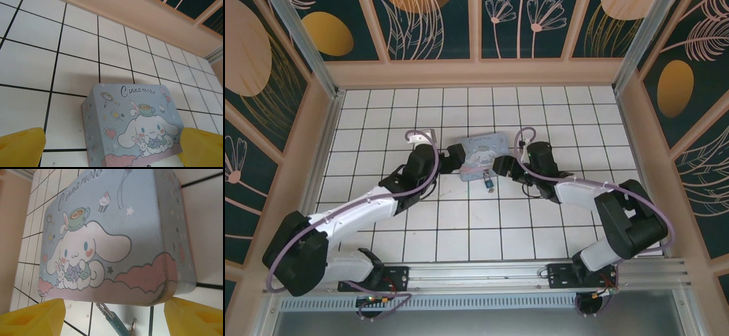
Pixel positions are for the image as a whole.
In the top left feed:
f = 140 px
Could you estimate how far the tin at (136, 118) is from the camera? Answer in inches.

8.6in

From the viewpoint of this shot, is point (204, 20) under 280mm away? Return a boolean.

false

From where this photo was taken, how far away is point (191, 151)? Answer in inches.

3.3in

